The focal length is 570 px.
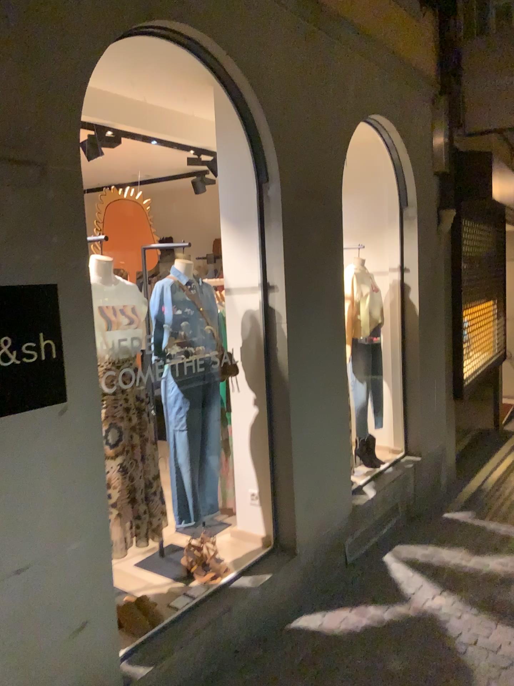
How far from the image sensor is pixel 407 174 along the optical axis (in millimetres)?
4422

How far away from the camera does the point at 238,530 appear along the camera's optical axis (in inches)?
136

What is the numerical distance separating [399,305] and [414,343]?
34 cm

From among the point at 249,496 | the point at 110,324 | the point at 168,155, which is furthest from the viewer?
the point at 168,155

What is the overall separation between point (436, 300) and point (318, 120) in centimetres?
216

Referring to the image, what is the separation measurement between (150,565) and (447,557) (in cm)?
198

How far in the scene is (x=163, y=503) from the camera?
263 cm

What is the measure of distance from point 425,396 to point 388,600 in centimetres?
197

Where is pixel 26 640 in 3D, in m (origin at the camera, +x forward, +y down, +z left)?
(1.84, 0.98, 0.74)

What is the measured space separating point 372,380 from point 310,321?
1814 mm

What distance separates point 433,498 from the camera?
191 inches

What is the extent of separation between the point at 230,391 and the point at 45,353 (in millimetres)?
1507

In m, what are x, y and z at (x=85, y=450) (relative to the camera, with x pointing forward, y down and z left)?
(2.02, 0.41, 0.60)

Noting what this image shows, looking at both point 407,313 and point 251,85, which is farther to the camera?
point 407,313

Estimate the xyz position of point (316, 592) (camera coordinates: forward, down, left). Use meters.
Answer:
(3.28, 1.47, -0.35)

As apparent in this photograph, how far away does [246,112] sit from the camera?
2844mm

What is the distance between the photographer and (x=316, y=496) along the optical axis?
10.8 feet

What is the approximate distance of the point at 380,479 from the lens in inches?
161

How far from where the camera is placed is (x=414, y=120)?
4.52m

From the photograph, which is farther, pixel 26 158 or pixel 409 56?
pixel 409 56

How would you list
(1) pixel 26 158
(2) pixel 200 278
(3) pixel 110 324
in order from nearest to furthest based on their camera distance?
(1) pixel 26 158
(3) pixel 110 324
(2) pixel 200 278

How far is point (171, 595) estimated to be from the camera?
2734mm

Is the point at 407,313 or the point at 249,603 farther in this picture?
the point at 407,313
